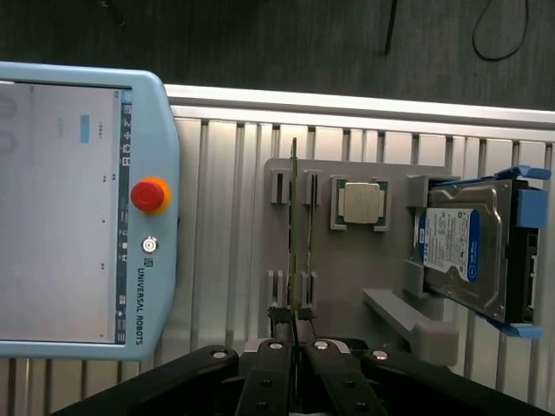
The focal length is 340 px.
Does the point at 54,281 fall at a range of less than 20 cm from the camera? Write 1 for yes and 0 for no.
0

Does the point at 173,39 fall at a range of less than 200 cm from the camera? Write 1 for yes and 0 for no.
1

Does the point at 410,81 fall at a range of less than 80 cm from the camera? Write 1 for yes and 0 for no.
0

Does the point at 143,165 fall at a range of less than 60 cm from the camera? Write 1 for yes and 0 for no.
1

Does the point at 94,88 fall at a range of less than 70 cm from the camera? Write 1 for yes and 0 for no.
1

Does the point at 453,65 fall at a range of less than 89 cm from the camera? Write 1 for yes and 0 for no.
0

